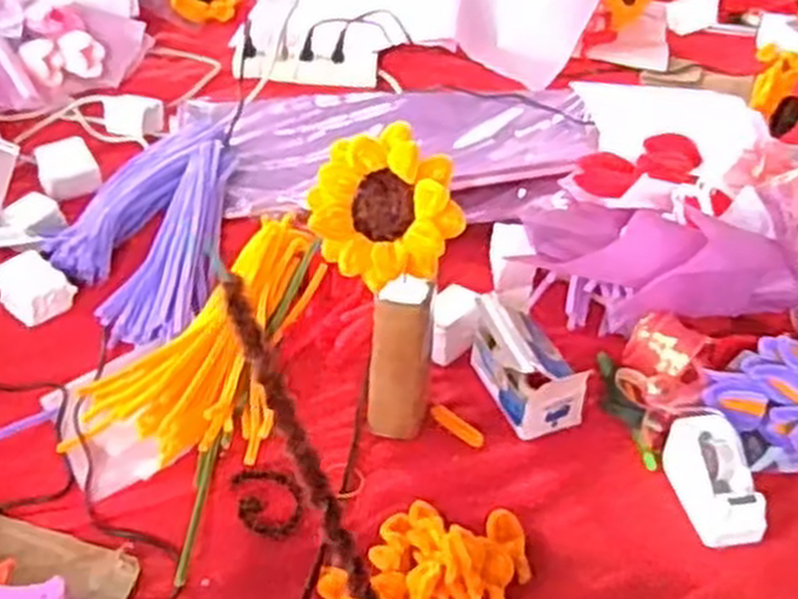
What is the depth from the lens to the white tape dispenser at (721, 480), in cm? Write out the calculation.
Edges: (685, 416), (739, 545)
Physical span across the line of sight ≈ 11.3 cm
Span in the image = √((739 − 685)² + (545 − 416)²) = 140 px
Focal length ≈ 940 px
Distance = focal length × physical span / span in the image = 940 × 11.3 / 140 = 75.9 cm
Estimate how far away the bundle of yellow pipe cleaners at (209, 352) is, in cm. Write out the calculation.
Edges: (86, 435), (305, 231)
Physical span across the line of sight ≈ 27.3 cm
Span in the image = √((305 − 86)² + (435 − 231)²) = 299 px
Distance = focal length × physical span / span in the image = 940 × 27.3 / 299 = 85.8 cm
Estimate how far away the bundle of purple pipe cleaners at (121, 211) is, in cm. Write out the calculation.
Edges: (69, 277), (222, 127)
Physical span across the line of sight ≈ 22.5 cm
Span in the image = √((222 − 69)² + (277 − 127)²) = 214 px
Distance = focal length × physical span / span in the image = 940 × 22.5 / 214 = 98.8 cm
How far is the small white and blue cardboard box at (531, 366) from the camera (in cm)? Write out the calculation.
Edges: (476, 328), (580, 423)
Physical span across the line of sight ≈ 12.3 cm
Span in the image = √((580 − 476)² + (423 − 328)²) = 141 px
Distance = focal length × physical span / span in the image = 940 × 12.3 / 141 = 82.0 cm
